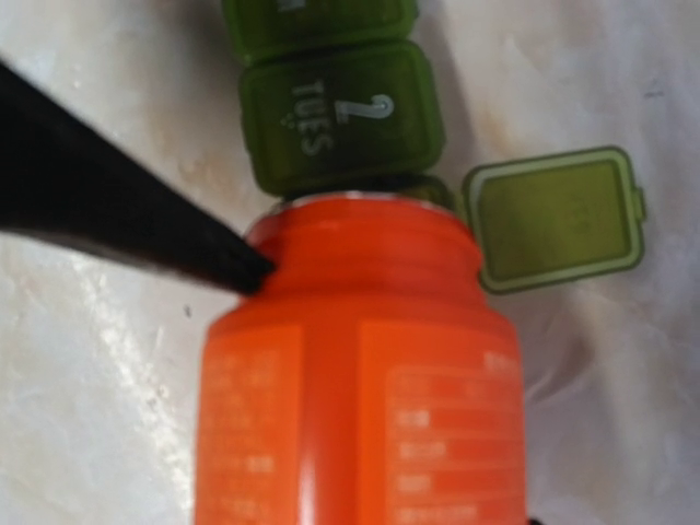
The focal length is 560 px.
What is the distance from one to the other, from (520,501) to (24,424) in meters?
0.133

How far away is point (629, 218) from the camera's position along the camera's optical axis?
12.0 centimetres

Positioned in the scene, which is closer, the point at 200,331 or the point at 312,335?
the point at 312,335

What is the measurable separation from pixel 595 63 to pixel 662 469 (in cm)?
11.8

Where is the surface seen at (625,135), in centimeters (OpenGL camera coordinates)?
(7.6, 3.5, -13.9)

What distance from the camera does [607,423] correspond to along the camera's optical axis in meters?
0.144

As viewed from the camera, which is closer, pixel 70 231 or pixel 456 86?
pixel 70 231

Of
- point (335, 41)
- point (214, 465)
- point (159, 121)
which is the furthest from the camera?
point (159, 121)

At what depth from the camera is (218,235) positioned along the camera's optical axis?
68 millimetres

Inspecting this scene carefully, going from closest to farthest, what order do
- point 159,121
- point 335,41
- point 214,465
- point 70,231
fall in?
1. point 70,231
2. point 214,465
3. point 335,41
4. point 159,121

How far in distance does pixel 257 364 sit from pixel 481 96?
0.326ft

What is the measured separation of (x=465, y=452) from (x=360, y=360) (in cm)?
1.7

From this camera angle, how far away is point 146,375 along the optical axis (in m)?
0.140

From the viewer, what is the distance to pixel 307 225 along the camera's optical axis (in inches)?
3.14

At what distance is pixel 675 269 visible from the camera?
0.465ft

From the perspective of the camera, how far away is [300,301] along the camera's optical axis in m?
0.071

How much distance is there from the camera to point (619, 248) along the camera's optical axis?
0.395ft

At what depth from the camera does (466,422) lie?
67 mm

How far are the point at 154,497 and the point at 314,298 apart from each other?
10.5 cm

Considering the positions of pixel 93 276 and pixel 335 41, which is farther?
pixel 93 276

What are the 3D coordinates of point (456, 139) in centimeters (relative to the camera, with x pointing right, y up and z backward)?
(2.8, 3.1, -13.8)

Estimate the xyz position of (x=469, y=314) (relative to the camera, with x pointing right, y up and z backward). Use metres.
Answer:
(0.017, -0.007, -0.073)

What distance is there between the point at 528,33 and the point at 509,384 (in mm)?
103
